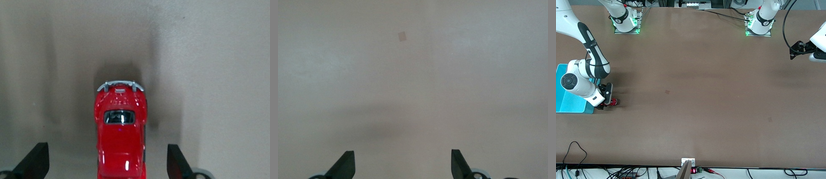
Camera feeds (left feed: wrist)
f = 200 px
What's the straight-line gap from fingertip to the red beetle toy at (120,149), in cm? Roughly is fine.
2
